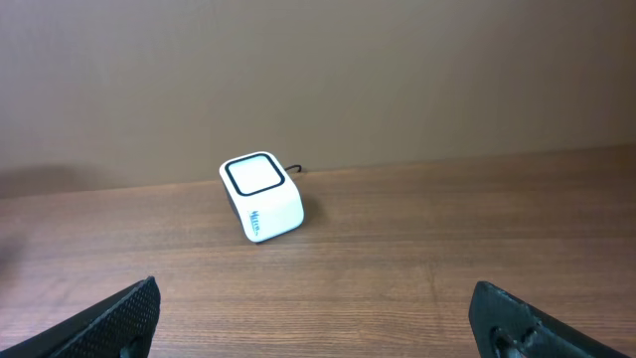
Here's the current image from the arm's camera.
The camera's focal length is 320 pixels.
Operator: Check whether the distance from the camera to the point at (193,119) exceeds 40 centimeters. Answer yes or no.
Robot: Yes.
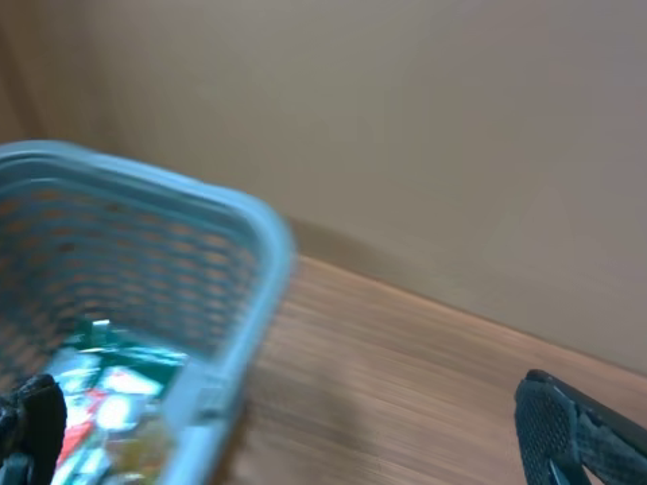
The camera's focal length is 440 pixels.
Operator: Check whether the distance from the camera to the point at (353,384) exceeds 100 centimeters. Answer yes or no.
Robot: No.
